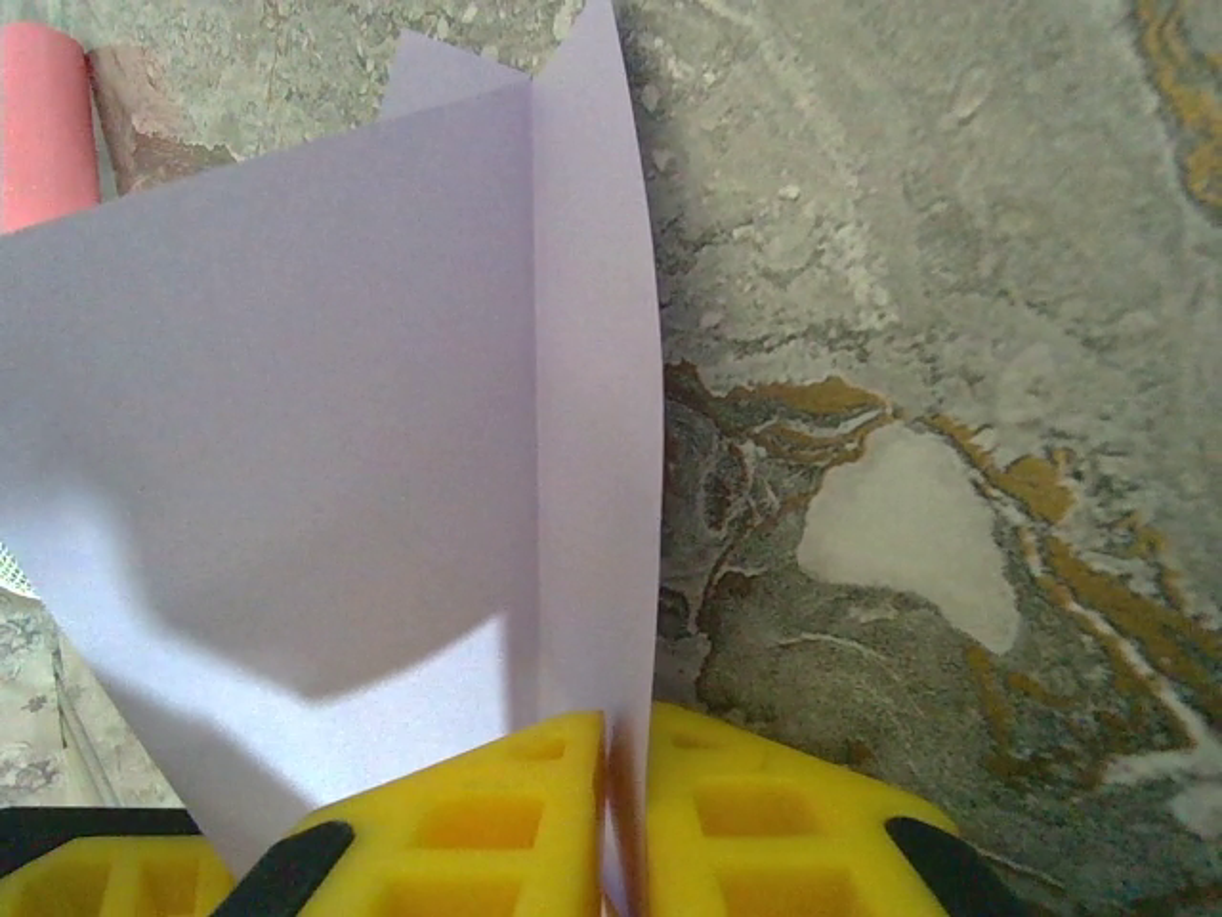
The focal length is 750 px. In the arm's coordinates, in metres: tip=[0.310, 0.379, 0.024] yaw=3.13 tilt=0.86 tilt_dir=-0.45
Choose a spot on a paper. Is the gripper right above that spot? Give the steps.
Paper: at (287, 421)
Spot straight below the gripper: (650, 728)
Offset right in the image ≈ -0.047 m
Offset up in the image ≈ 0.040 m
Image right, in the arm's axes = (cos(yaw), sin(yaw)) = (cos(3.13), sin(3.13)) = (-1.000, 0.012)
Image up, in the arm's axes = (-sin(yaw), cos(yaw)) = (-0.012, -1.000)
Move = offset right × image right + offset up × image up = -0.047 × (-1.000, 0.012) + 0.040 × (-0.012, -1.000) = (0.047, -0.041) m
Goal = tip + move = (0.310, 0.379) + (0.047, -0.041) = (0.357, 0.338) m
Distance to move = √(0.047² + (-0.041)²) = 0.062 m
Lined up (within 0.02 m)? 0.062 ≥ 0.02, so no
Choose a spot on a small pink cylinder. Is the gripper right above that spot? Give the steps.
Small pink cylinder: at (42, 125)
Spot straight below the gripper: (650, 728)
Offset right in the image ≈ -0.231 m
Offset up in the image ≈ 0.126 m
Image right, in the arm's axes = (cos(yaw), sin(yaw)) = (cos(3.13), sin(3.13)) = (-1.000, 0.012)
Image up, in the arm's axes = (-sin(yaw), cos(yaw)) = (-0.012, -1.000)
Move = offset right × image right + offset up × image up = -0.231 × (-1.000, 0.012) + 0.126 × (-0.012, -1.000) = (0.229, -0.129) m
Goal = tip + move = (0.310, 0.379) + (0.229, -0.129) = (0.539, 0.250) m
Distance to move = √(0.229² + (-0.129)²) = 0.263 m
Lined up (within 0.02 m)? 0.263 ≥ 0.02, so no
